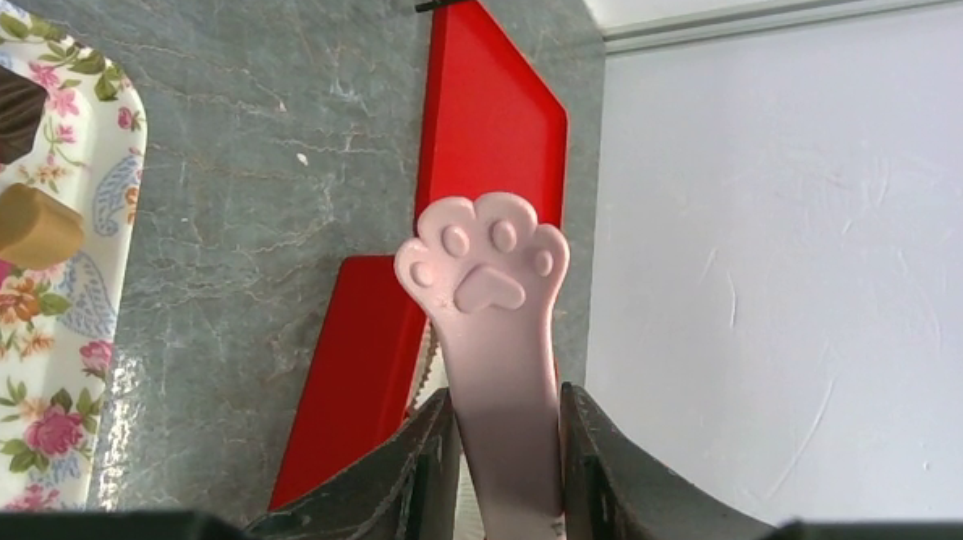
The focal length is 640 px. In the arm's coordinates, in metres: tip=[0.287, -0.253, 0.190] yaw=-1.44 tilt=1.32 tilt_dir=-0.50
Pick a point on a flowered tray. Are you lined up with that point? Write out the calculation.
Flowered tray: pixel (50, 317)
Where the gripper would land, going straight down: (61, 384)
Error right in the picture ≈ -0.001 m
Error up in the picture ≈ 0.023 m
Picture right, in the arm's axes = (cos(yaw), sin(yaw)) = (cos(-1.44), sin(-1.44)) = (0.130, -0.991)
Picture up, in the arm's axes = (-sin(yaw), cos(yaw)) = (0.991, 0.130)
Move = error right × picture right + error up × picture up = -0.001 × (0.130, -0.991) + 0.023 × (0.991, 0.130) = (0.023, 0.004) m
New position = tip + move = (0.287, -0.253) + (0.023, 0.004) = (0.310, -0.249) m
Distance to move = √(0.023² + 0.004²) = 0.023 m
Lined up (within 0.02 m)? 0.023 ≥ 0.02, so no
